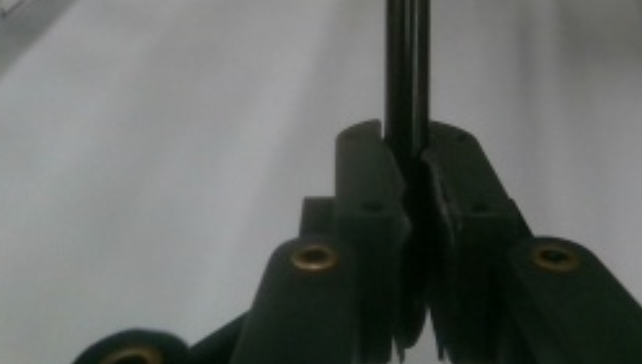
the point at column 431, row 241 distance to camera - 0.086 m
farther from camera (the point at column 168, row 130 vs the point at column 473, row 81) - the point at column 473, row 81
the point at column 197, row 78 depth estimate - 0.238 m
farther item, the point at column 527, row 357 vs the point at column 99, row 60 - the point at column 99, row 60
